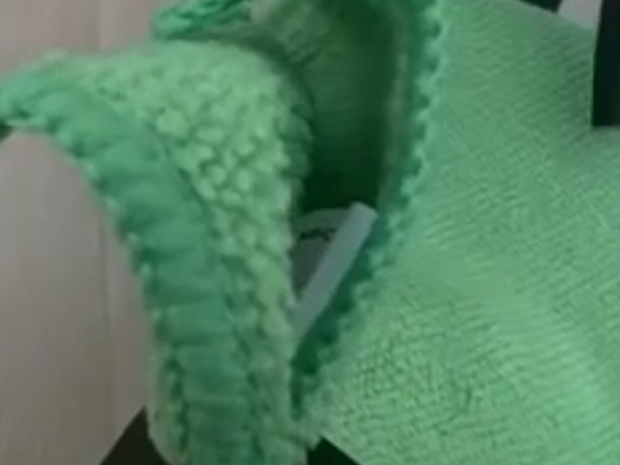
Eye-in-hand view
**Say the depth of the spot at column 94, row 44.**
18.7 cm.

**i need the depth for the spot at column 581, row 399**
16.9 cm.

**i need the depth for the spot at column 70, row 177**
17.2 cm.

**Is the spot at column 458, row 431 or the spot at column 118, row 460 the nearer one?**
The spot at column 118, row 460.

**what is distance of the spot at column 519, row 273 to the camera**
17.9 cm.

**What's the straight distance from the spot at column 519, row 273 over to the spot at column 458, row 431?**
3.5 cm.

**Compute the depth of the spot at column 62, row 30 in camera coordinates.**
18.5 cm.

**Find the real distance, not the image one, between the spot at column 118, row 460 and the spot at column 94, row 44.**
12.9 cm.

